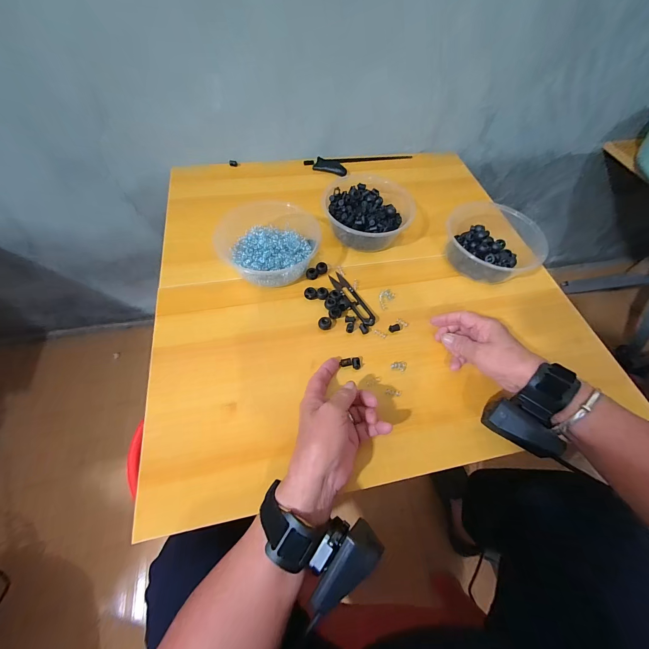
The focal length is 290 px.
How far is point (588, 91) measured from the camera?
565mm

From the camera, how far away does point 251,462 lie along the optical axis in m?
0.29

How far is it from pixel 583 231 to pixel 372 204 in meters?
0.89

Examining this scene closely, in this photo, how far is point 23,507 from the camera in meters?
0.64

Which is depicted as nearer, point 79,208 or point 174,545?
point 174,545

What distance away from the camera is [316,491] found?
0.24m

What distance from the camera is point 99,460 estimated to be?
720mm

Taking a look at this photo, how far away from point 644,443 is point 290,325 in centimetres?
35.6

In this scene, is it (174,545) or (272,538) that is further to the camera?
(174,545)

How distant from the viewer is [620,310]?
91.3cm

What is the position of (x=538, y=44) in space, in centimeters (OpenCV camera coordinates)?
(35.9, -46.9, 48.3)

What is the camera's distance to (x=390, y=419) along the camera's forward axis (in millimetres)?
326

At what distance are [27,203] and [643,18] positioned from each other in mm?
1138

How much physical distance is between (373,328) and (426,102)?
17.75 inches

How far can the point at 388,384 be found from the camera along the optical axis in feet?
1.14

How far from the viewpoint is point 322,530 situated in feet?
0.77

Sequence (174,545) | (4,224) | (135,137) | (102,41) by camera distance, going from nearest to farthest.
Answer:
(174,545) → (102,41) → (135,137) → (4,224)

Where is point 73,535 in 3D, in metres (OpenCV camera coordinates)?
(-0.540, 0.454, 0.620)

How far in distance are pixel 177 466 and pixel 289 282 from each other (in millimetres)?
256

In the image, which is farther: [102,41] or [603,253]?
[603,253]

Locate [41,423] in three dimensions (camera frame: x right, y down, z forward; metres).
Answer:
(-0.716, 0.250, 0.729)

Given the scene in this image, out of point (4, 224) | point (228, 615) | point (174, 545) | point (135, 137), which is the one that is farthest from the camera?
point (4, 224)

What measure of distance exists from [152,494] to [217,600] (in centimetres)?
11.4
